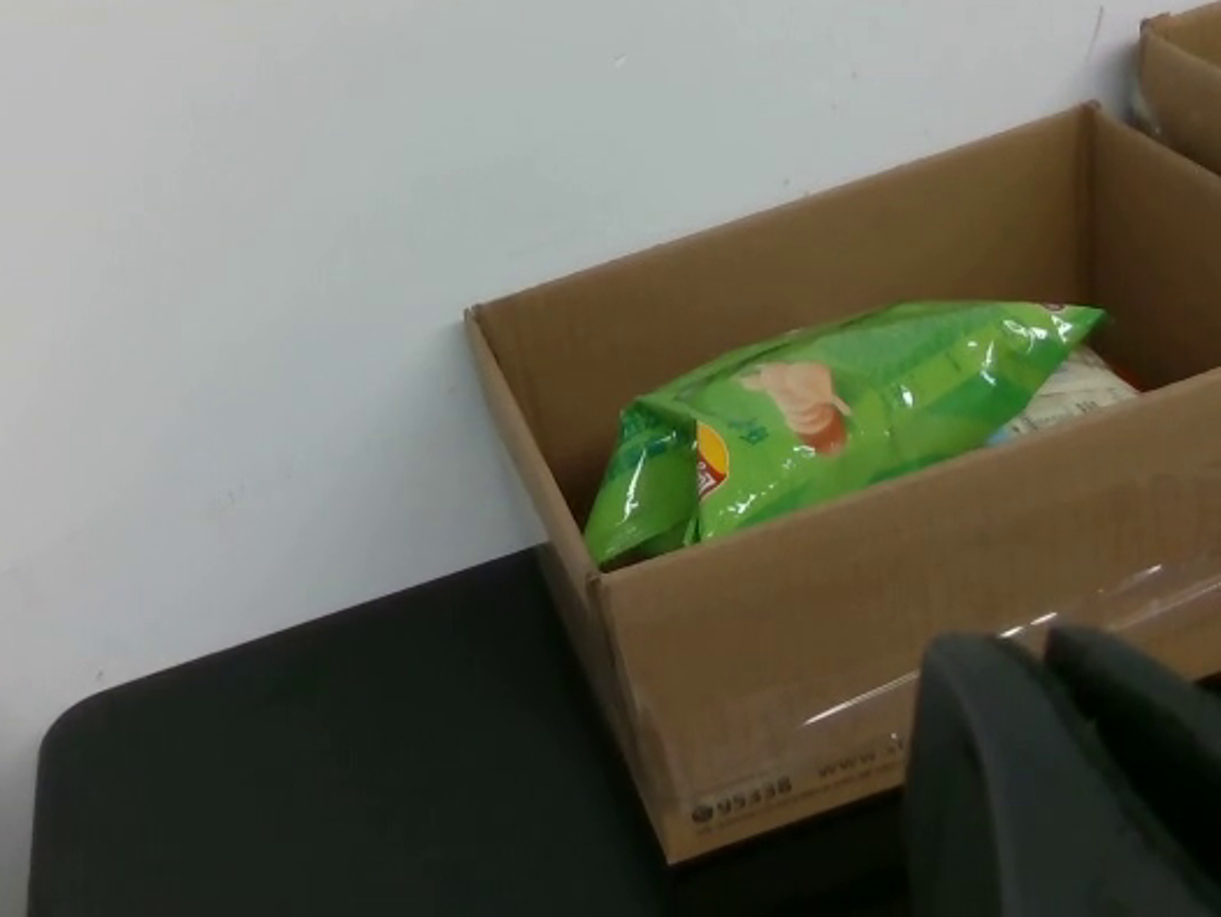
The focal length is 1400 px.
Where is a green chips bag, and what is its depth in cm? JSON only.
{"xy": [811, 416], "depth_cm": 51.4}
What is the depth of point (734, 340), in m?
0.680
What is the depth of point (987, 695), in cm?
9.7
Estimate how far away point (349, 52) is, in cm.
57.4
